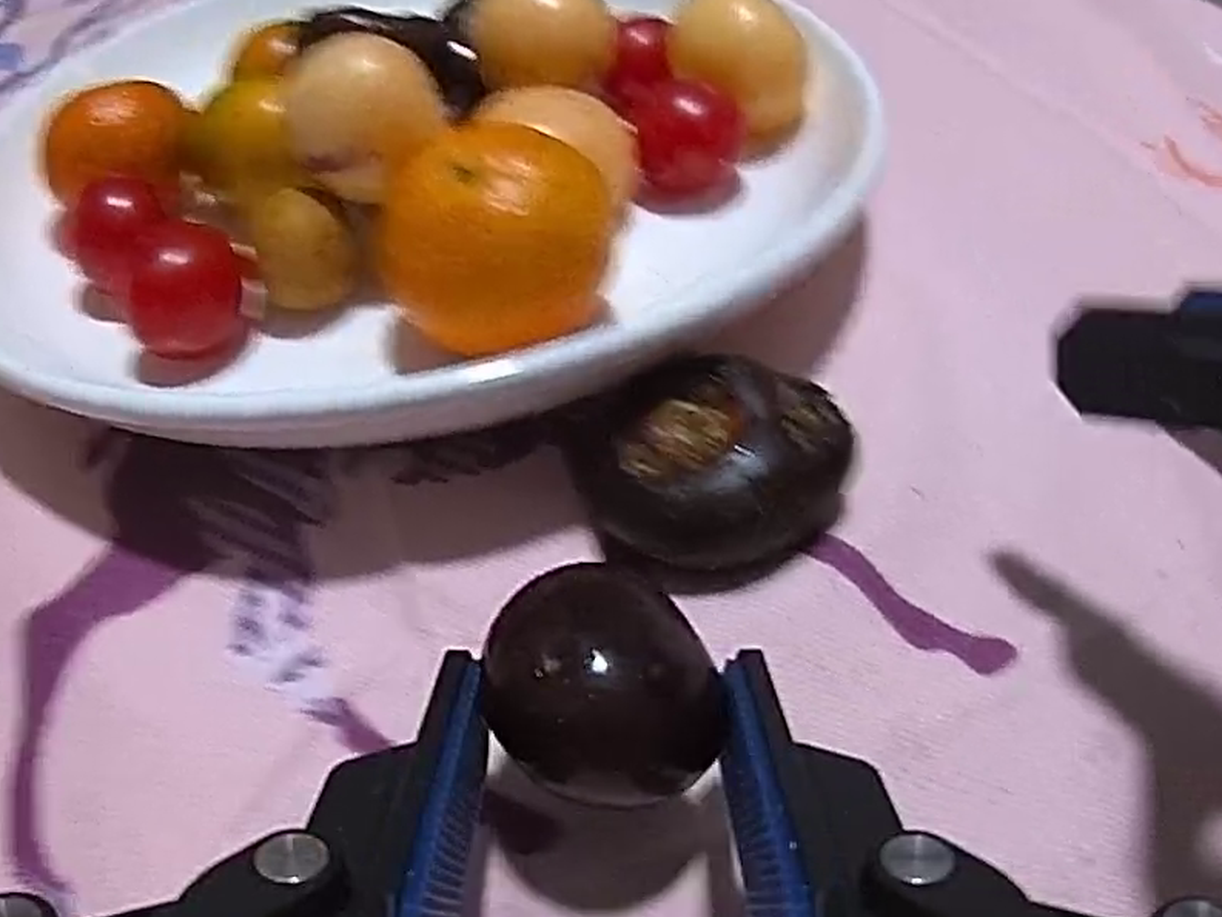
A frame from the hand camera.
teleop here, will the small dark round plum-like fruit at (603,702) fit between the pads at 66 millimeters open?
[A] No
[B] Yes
[B]
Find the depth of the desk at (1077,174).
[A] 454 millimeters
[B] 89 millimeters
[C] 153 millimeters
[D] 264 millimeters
[D]
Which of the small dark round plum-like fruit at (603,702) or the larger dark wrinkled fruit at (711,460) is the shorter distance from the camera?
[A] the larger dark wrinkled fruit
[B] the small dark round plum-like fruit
[B]
